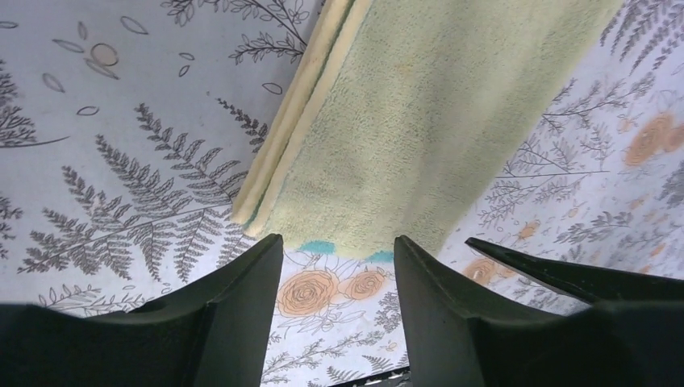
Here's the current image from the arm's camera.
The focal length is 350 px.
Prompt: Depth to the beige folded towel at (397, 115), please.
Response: The depth is 163 mm.

